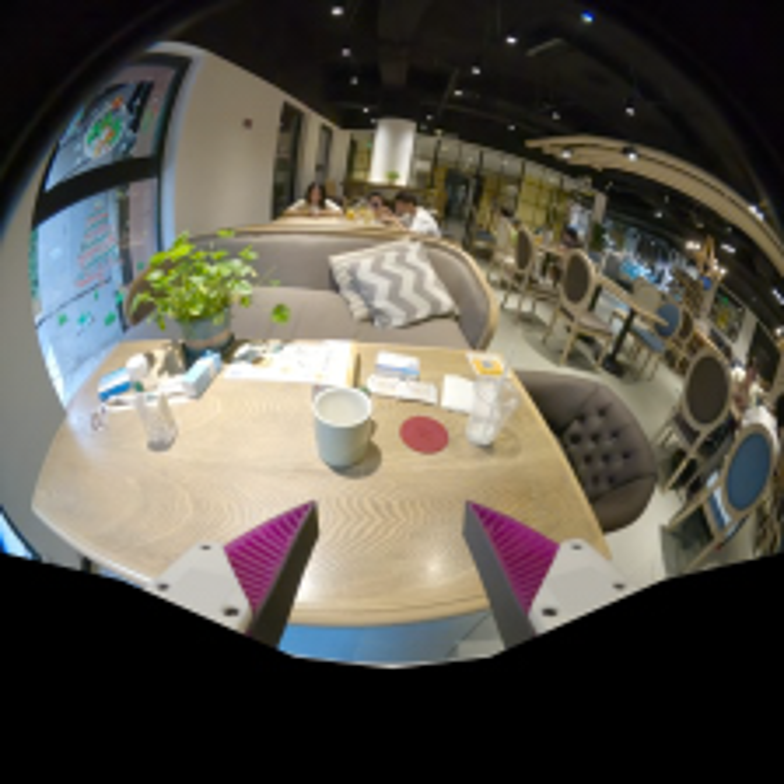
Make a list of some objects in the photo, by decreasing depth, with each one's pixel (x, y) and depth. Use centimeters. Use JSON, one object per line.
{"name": "green potted plant", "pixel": [600, 236], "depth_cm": 442.2}
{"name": "gray sofa", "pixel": [295, 257], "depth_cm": 142.5}
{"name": "chevron throw pillow", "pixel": [341, 264], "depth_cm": 139.3}
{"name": "chevron throw pillow", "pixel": [400, 288], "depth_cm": 130.8}
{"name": "gray tufted armchair", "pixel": [603, 442], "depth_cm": 78.7}
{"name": "red round coaster", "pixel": [425, 435], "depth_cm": 54.4}
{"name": "green potted plant", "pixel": [190, 285], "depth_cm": 50.8}
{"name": "clear glass cup", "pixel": [495, 400], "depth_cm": 49.1}
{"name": "white ceramic mug", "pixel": [341, 418], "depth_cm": 48.2}
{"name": "clear glass cup", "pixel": [155, 414], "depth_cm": 39.1}

